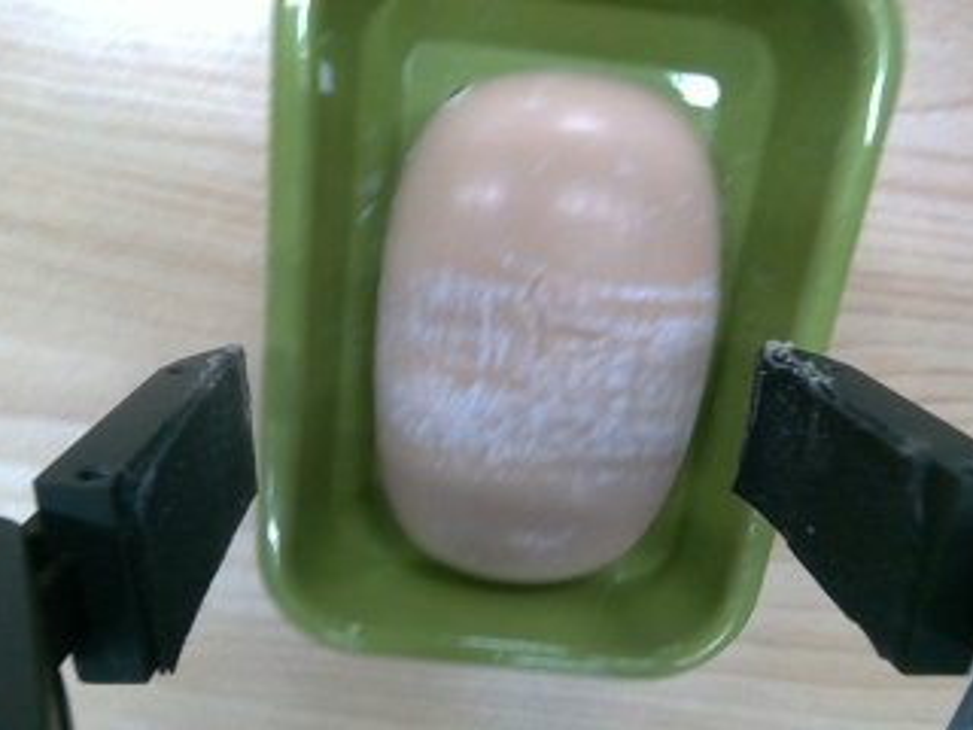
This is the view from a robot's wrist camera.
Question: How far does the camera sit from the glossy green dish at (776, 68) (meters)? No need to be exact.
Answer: I'd say 0.11 meters.

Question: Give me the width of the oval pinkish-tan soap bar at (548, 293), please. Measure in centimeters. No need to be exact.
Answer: 5 centimeters

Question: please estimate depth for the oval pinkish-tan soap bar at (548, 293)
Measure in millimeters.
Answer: It's 103 millimeters away.

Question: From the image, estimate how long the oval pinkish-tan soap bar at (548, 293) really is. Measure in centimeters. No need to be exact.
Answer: Roughly 9 centimeters.

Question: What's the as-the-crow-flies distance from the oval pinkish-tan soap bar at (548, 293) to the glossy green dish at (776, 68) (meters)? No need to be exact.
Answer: Best guess: 0.06 meters.

